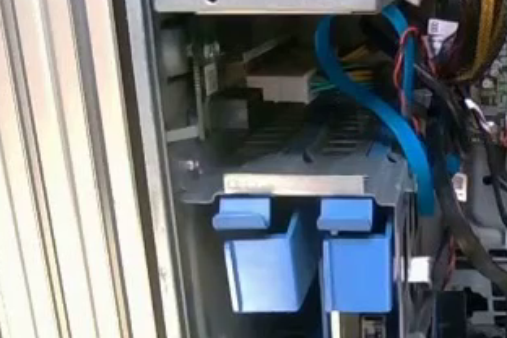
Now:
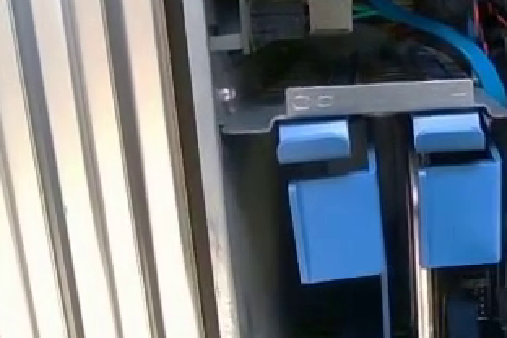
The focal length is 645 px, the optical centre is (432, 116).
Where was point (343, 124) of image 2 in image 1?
[267, 201]
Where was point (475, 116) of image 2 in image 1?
[369, 201]
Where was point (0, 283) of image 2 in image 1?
[63, 253]
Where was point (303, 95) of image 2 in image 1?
[236, 178]
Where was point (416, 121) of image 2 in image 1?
[324, 202]
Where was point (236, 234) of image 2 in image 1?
[187, 275]
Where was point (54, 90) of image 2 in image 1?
[105, 104]
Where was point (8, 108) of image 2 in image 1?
[70, 116]
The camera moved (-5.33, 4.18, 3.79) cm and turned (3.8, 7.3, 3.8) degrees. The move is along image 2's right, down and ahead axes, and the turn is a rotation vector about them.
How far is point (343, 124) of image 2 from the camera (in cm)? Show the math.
In image 1: (267, 201)
Lens distortion: small
Corrected for the turn = (267, 201) rotated by (-3.8, -7.3, -3.8) degrees = (181, 264)
Parallax in x = 181 - 343 = -162 px
Pixels from centre = 181 - 432 = -251 px
Depth = (focal length * move right - pixels from centre * move ahead) / parallax = (645 * (-5.33) - (-251) * 3.79) / (-162) = (-3437.85 - (-951.29)) / (-162) = -2486.56 / (-162) = 15.3 cm
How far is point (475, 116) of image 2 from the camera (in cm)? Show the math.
In image 1: (369, 201)
Lens distortion: small
Corrected for the turn = (369, 201) rotated by (-3.8, -7.3, -3.8) degrees = (291, 254)
Parallax in x = 291 - 475 = -184 px
Pixels from centre = 291 - 432 = -141 px
Depth = (focal length * move right - pixels from centre * move ahead) / parallax = (645 * (-5.33) - (-141) * 3.79) / (-184) = (-3437.85 - (-534.39)) / (-184) = -2903.46 / (-184) = 15.8 cm
